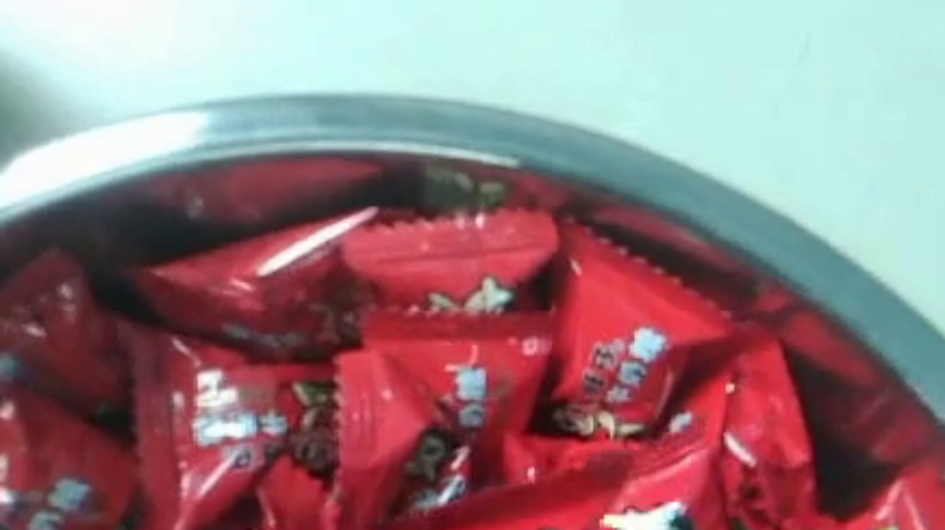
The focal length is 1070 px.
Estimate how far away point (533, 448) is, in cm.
16.2
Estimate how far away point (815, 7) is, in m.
0.193
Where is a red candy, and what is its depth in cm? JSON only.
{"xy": [470, 261], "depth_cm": 15.4}
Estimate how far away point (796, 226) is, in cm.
15.0
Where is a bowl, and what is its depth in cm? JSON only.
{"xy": [79, 194], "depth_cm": 14.9}
